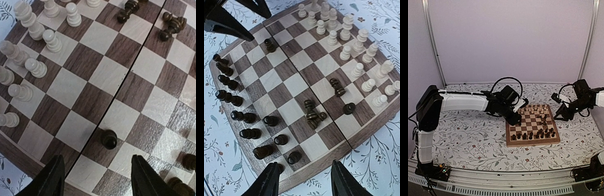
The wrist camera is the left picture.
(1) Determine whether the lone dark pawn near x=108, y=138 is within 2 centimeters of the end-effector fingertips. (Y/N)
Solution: N
